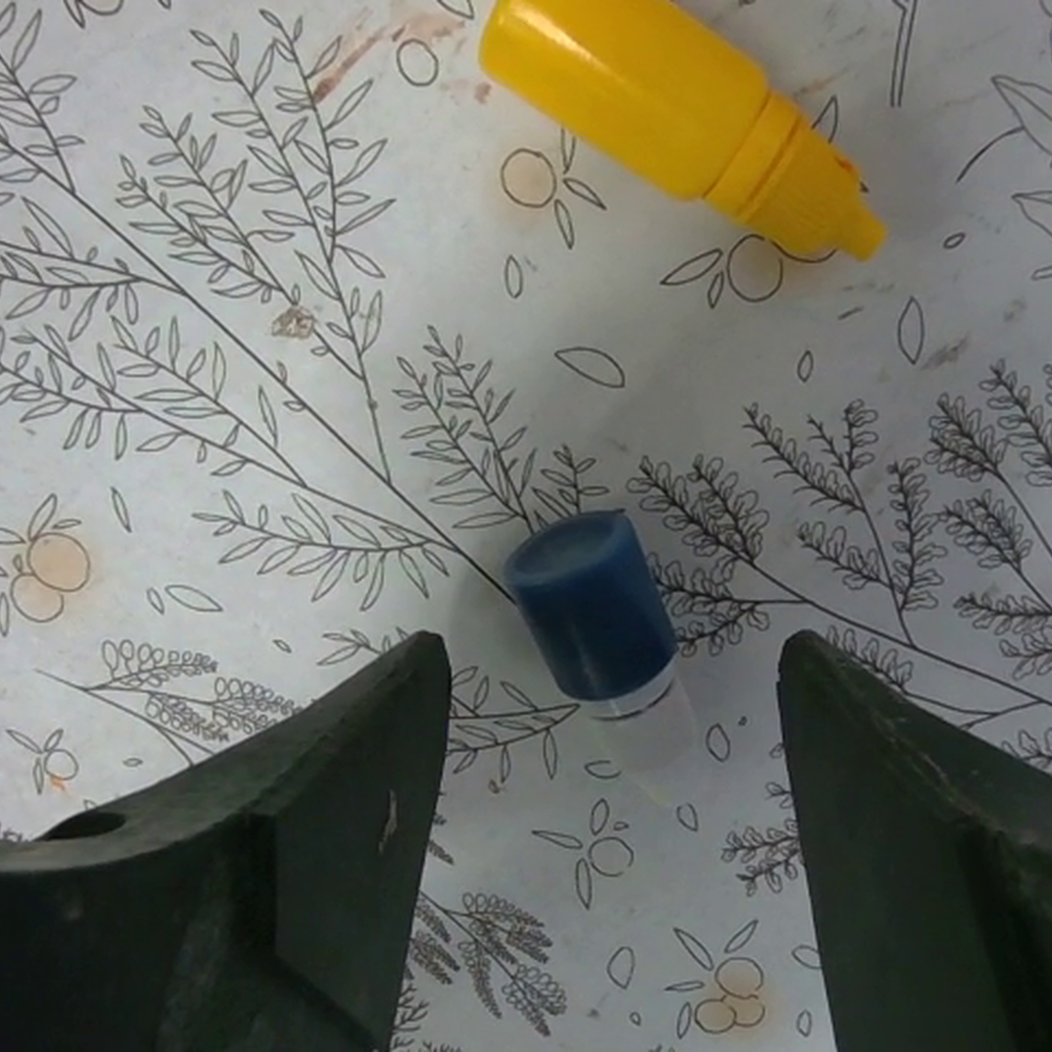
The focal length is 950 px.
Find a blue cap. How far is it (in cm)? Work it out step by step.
Pixel: (577, 579)
Opposite edges: (554, 525), (637, 690)
Apparent size = √((637 − 554)² + (690 − 525)²) = 185 px
Real size ≈ 2.9 cm
Depth = focal length × real size / apparent size = 950 × 2.9 / 185 = 14.9 cm
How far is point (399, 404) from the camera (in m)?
0.149
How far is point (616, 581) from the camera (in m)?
0.140
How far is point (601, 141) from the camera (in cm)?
12.9
